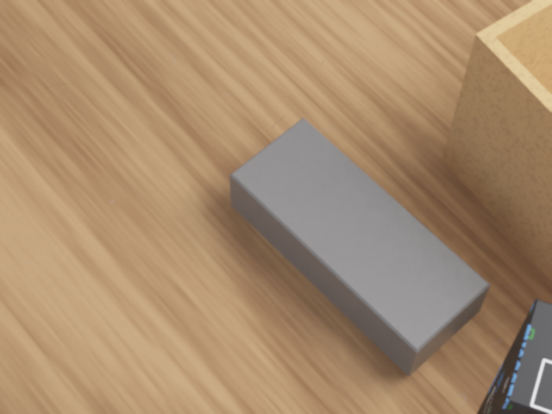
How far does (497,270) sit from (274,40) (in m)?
0.20

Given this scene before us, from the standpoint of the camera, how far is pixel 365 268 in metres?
0.60

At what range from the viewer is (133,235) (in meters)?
0.65

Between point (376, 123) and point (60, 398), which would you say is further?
point (376, 123)

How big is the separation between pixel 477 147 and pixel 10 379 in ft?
0.93

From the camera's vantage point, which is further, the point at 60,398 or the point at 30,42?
the point at 30,42

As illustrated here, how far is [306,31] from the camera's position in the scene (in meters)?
0.72

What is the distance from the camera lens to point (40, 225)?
0.65 metres

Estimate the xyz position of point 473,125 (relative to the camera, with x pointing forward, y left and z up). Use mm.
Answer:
(624, -108, 45)

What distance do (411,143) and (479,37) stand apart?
122 millimetres

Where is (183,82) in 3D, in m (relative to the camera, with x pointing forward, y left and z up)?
(0.702, 0.057, 0.077)

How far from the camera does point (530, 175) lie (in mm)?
599

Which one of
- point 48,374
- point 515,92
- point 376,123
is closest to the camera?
point 515,92

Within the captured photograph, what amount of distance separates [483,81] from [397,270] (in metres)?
0.11

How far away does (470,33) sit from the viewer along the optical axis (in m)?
0.72

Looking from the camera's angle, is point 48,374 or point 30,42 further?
point 30,42

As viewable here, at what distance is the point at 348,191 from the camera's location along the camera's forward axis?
62.4cm

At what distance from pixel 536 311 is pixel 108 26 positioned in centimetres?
38.8

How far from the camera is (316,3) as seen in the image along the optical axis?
734 millimetres

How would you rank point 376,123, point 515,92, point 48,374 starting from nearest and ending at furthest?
point 515,92
point 48,374
point 376,123

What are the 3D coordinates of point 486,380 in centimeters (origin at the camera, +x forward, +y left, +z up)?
(61.1, -11.2, -9.3)

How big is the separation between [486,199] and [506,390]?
0.24 m

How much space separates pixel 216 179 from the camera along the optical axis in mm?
669
